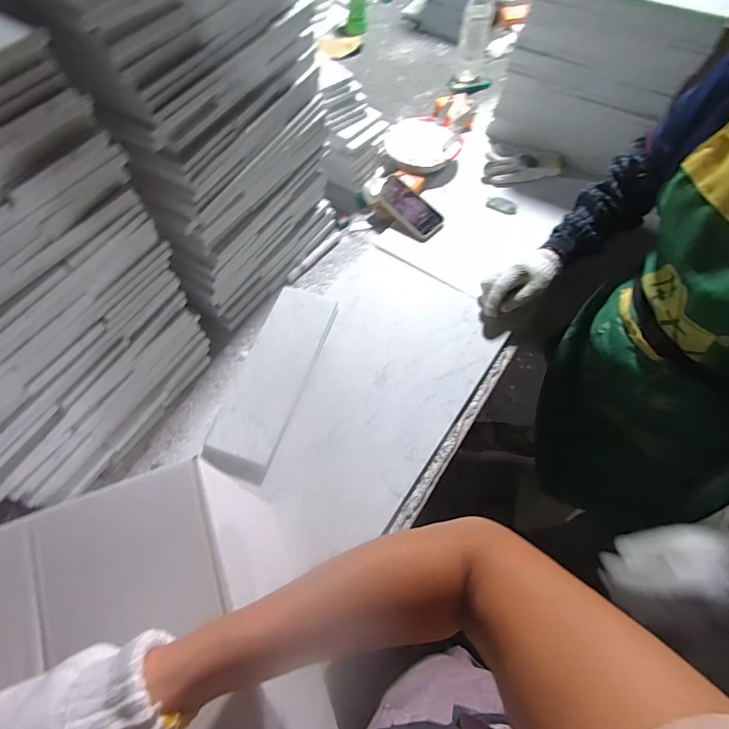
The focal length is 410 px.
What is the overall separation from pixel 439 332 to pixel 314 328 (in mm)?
218

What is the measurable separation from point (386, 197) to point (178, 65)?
0.484 m

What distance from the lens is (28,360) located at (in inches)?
16.55

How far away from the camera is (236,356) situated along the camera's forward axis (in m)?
0.696

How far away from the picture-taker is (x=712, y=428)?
0.618 metres

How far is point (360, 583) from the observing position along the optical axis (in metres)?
0.257

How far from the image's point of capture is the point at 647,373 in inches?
24.48

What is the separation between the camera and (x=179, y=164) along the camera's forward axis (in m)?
0.482

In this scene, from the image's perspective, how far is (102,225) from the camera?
42.7cm

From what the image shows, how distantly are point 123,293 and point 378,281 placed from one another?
440 millimetres

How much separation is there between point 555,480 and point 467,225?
2.068 ft

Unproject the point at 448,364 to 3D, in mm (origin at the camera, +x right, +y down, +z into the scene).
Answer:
(138, 0, 692)

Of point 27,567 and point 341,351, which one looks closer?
point 27,567

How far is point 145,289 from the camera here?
50.8 cm

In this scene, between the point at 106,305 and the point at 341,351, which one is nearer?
the point at 106,305

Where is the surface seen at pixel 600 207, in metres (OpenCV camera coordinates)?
(0.390, -0.261, 0.705)

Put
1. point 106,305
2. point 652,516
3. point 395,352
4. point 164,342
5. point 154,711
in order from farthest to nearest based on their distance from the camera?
point 652,516 > point 395,352 > point 164,342 > point 106,305 > point 154,711

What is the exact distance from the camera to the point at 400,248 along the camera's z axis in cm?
82.1

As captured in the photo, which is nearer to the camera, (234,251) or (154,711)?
(154,711)

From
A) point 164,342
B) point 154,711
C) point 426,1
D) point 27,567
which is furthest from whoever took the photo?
point 426,1

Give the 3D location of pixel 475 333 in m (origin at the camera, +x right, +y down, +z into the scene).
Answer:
(0.187, -0.054, 0.717)

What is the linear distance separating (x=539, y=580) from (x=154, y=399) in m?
0.567

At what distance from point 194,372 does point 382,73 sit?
1027 mm
